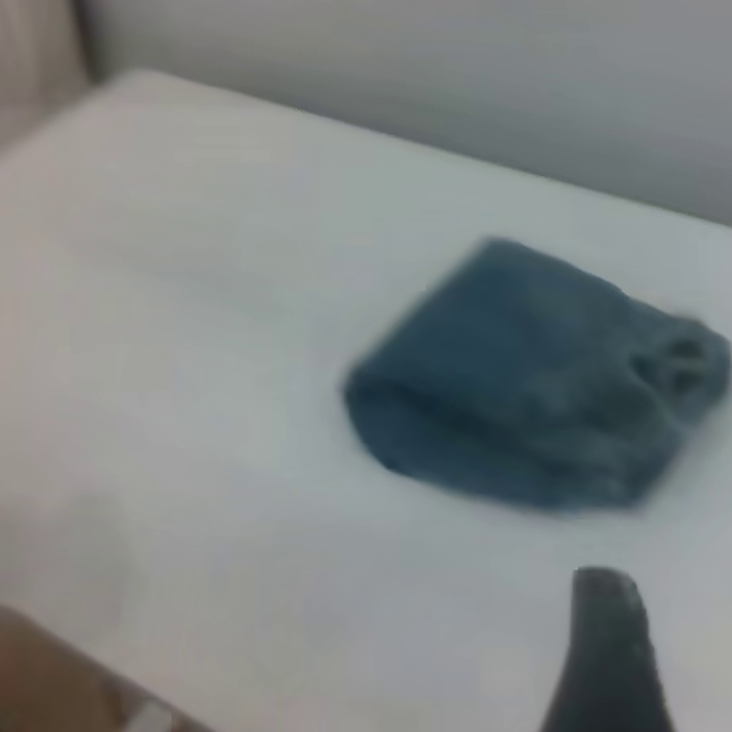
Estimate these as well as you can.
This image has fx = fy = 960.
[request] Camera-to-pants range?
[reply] 27.0in.
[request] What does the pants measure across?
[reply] About 9.2in, judging by the image.
